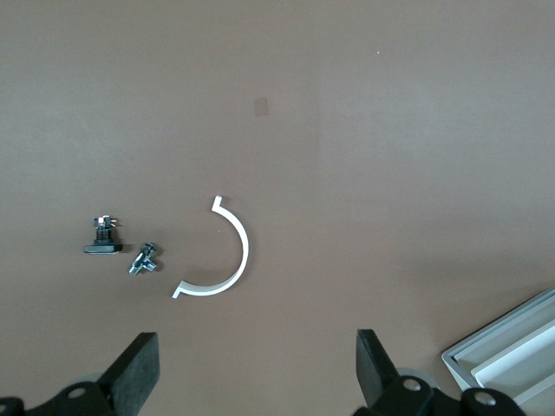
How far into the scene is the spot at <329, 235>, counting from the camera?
0.596 metres.
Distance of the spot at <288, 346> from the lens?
0.621 metres.
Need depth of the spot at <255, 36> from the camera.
0.549 metres.
